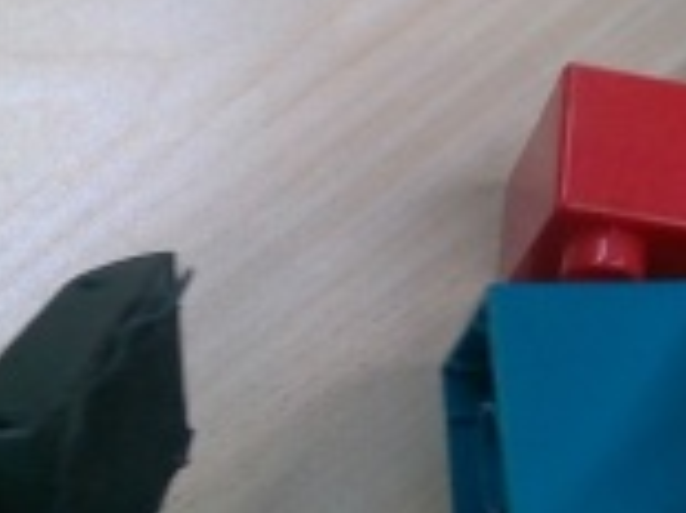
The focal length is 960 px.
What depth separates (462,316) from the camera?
0.132m

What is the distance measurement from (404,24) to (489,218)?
0.035 metres

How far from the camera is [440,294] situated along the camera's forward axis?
13.4 centimetres

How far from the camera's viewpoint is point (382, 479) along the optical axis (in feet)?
0.407

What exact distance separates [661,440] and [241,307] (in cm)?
6.2

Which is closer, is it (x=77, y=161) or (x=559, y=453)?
(x=559, y=453)

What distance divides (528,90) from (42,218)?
0.074m

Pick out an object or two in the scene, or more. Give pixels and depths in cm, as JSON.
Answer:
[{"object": "red brick", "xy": [670, 165], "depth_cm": 10.8}, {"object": "blue brick", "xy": [604, 444], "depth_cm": 9.7}]

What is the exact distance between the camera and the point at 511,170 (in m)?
0.141

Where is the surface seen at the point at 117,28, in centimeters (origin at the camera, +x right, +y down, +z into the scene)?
(-3.4, -3.4, 14.7)

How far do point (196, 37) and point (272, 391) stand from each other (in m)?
0.056

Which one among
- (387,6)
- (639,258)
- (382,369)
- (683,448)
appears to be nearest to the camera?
(683,448)

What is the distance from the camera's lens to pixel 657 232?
10.6 centimetres

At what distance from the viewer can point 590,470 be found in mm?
96

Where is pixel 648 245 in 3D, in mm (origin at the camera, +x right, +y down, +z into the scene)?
(35, -1, 108)

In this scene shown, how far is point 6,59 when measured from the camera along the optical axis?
144mm

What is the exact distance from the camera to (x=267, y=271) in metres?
0.134

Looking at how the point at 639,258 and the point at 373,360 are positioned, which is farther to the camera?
the point at 373,360
